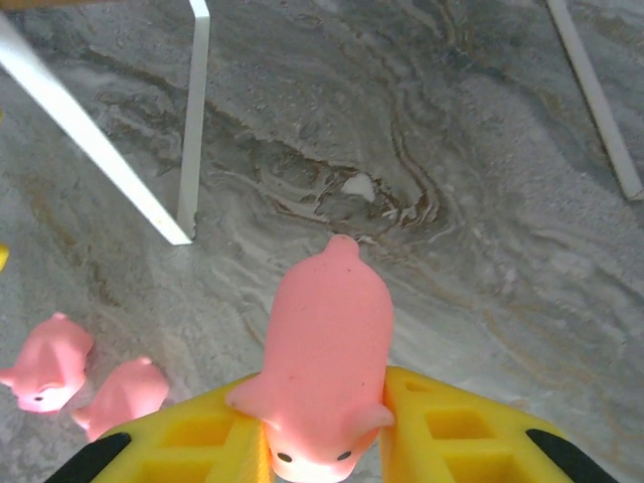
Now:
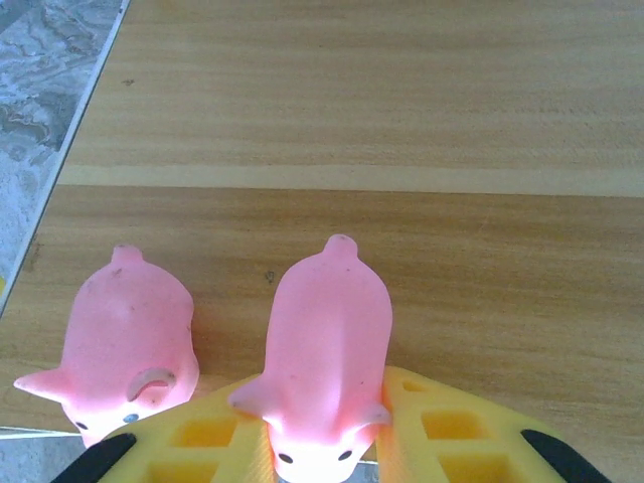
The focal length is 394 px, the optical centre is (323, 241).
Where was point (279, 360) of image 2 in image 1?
moved
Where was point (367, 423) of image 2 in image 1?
moved
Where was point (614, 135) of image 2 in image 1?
out of view
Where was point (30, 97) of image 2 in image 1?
out of view
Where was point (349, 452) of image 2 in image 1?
moved
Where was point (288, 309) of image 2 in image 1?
moved
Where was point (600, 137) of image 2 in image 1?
out of view
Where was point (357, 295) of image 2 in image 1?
moved
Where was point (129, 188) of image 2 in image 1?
out of view
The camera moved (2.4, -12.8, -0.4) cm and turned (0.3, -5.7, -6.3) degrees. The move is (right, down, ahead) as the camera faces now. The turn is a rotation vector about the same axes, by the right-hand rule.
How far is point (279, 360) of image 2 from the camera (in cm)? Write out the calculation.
Same point in image 1: it moved, so can't triangulate
Depth by eye ≈ 7.7 cm
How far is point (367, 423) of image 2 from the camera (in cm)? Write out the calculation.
Same point in image 1: it moved, so can't triangulate
Depth by eye ≈ 7.3 cm
